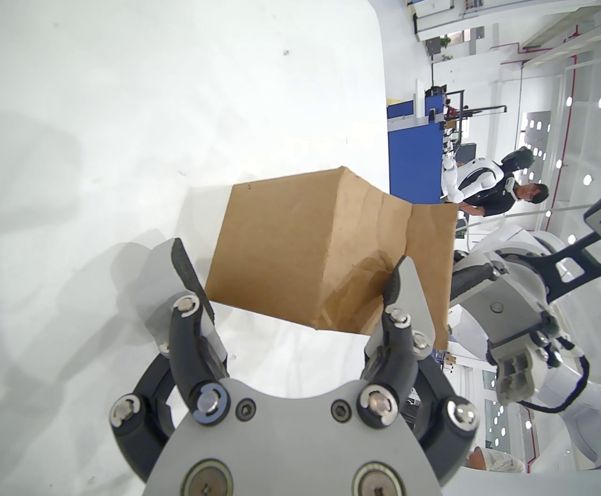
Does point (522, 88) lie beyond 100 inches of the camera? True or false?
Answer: true
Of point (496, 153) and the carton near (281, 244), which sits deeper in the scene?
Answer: point (496, 153)
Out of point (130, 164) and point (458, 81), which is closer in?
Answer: point (130, 164)
